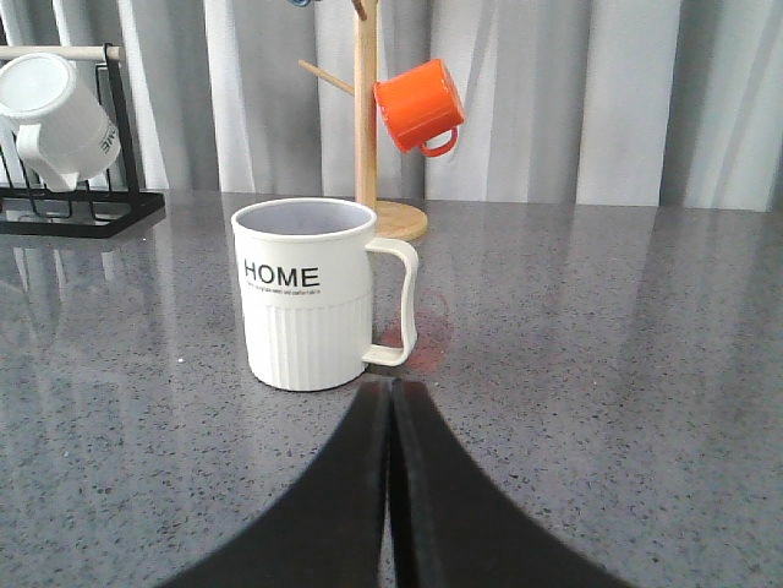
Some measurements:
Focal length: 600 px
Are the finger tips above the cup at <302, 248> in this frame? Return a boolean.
False
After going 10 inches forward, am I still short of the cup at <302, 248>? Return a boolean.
False
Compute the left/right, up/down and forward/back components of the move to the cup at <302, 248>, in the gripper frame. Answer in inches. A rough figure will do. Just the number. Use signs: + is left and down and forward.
2, 1, 8
